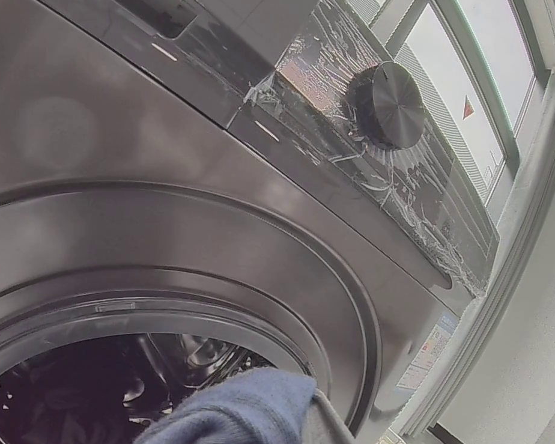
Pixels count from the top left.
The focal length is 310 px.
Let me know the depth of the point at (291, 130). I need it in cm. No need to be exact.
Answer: 17 centimeters
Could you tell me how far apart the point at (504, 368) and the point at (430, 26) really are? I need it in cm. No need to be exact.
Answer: 220 centimeters
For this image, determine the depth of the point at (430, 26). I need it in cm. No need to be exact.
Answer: 124 centimeters
